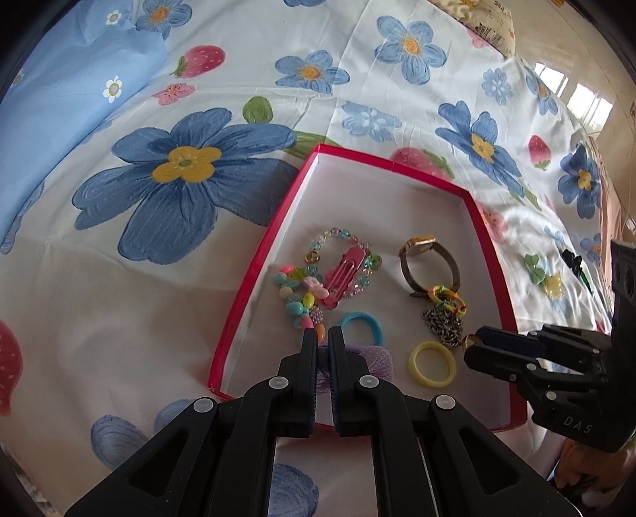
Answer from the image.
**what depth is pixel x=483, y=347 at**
128 mm

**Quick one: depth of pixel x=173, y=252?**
167 mm

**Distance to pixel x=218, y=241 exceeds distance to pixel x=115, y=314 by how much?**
59 mm

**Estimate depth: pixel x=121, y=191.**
187 mm

